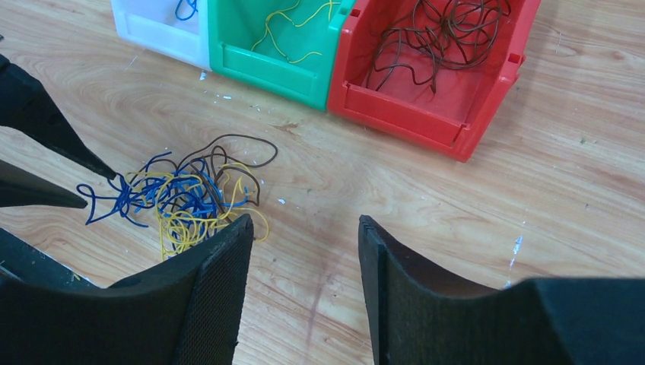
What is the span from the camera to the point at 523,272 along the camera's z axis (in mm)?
242

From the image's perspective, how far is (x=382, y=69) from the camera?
303mm

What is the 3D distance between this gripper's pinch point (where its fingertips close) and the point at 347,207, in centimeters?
13.2

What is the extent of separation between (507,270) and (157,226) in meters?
0.297

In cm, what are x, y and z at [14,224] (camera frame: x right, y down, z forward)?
(-30.5, 4.4, 32.5)

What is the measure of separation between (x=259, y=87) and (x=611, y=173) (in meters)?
0.297

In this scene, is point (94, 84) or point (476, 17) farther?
point (94, 84)

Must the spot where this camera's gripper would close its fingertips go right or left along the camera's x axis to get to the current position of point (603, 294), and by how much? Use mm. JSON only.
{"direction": "right", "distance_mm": 35}

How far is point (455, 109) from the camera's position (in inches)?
11.21

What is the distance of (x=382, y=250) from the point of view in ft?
0.327

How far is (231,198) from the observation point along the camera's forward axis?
0.972 ft

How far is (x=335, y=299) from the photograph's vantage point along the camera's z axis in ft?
0.843

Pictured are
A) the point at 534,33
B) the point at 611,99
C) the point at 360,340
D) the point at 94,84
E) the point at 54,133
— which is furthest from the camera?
the point at 94,84

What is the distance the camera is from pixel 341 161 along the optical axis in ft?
0.953

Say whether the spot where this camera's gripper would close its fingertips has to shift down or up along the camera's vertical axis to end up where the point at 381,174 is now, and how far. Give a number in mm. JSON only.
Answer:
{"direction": "up", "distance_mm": 25}

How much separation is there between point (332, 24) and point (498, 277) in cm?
22.5

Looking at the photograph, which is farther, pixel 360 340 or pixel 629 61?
pixel 629 61

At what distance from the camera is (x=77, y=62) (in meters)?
0.378

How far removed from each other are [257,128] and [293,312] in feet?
0.556

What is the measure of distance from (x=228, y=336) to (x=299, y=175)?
193mm

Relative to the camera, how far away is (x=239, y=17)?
0.300 m

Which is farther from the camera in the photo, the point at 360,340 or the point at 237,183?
the point at 237,183

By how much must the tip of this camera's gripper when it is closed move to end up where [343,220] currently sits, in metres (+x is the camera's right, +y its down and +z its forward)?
(0.026, 0.014, 0.126)

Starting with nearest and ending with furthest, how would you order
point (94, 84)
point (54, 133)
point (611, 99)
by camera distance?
point (54, 133), point (611, 99), point (94, 84)

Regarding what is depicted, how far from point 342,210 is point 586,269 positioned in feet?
0.606

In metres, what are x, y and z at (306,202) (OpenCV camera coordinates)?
(-0.011, 0.019, 0.284)

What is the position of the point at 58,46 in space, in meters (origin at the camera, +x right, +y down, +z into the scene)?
(-0.314, -0.161, 0.390)
